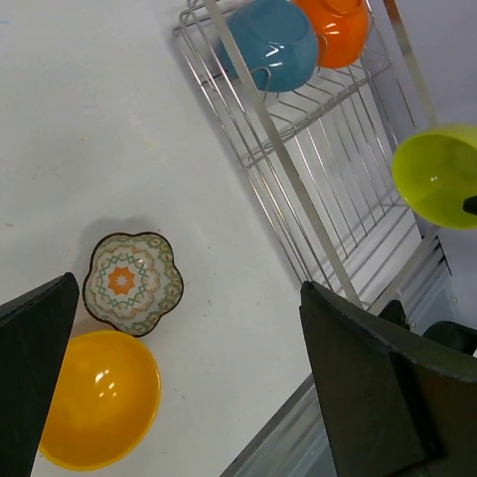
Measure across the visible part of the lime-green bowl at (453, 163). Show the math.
True span ~ 10.5 cm
Opposite edges: (425, 218), (475, 127)
Span in pixels = sqrt((475 - 425)**2 + (218 - 127)**2) = 104 px
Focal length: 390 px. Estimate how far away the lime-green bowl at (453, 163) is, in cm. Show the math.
Depth = focal length * true span / span in pixels = 390 * 10.5 / 104 = 39.4 cm
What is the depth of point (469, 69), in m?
0.583
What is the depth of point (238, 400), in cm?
46.7
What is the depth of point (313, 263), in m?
0.548
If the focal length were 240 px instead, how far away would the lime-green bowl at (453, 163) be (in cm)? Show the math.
Depth = focal length * true span / span in pixels = 240 * 10.5 / 104 = 24.2 cm
